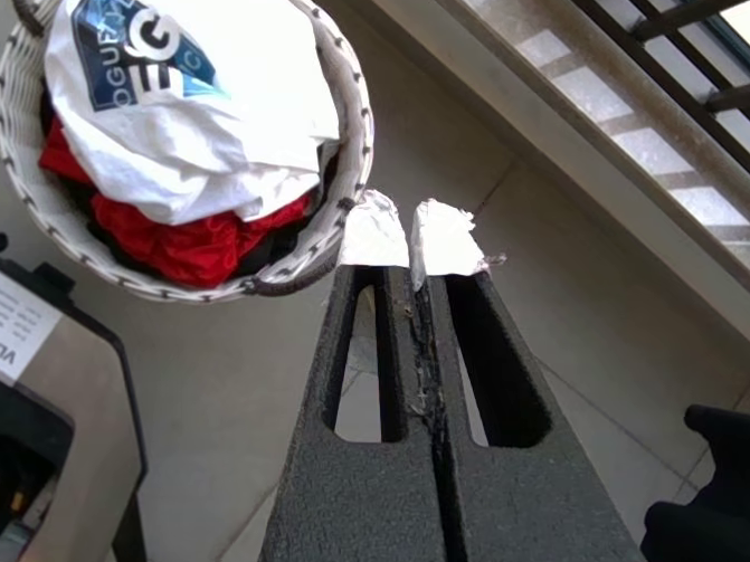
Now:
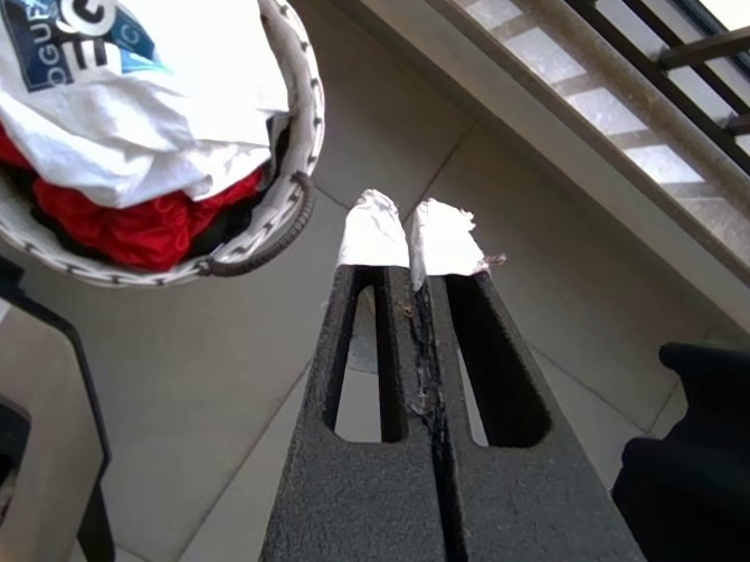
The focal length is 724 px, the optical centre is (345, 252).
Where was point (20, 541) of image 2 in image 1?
[56, 546]
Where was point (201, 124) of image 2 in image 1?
[254, 147]
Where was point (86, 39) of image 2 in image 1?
[151, 63]
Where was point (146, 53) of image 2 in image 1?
[207, 78]
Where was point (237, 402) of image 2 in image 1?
[272, 424]
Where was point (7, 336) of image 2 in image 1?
[56, 344]
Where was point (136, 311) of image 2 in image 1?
[180, 327]
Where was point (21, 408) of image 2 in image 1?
[66, 414]
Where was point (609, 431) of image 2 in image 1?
[639, 475]
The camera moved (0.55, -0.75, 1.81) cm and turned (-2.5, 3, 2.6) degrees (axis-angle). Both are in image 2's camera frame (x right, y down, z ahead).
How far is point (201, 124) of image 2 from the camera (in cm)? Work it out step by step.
Same point in image 1: (254, 147)
Lens distortion: small
With the camera's turn undone = (254, 147) rotated by (2.5, -3, -2.6) degrees = (209, 119)
Parallax in x = 209 - 201 = 8 px, too small to triangulate
Estimated depth ≈ 71.2 cm
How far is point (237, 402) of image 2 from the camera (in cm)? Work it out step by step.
Same point in image 1: (272, 424)
Lens distortion: small
With the camera's turn undone = (272, 424) rotated by (2.5, -3, -2.6) degrees = (242, 396)
Parallax in y = 396 - 402 = -6 px, too small to triangulate
Estimated depth ≈ 126.1 cm
